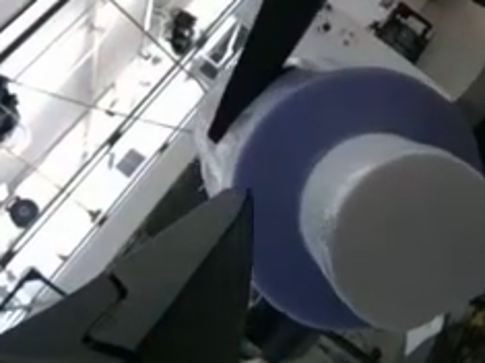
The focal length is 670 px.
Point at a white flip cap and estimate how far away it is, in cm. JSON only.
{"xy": [405, 223], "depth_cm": 10.7}
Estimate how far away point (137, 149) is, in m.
5.367
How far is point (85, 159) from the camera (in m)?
5.256
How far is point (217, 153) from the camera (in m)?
0.165
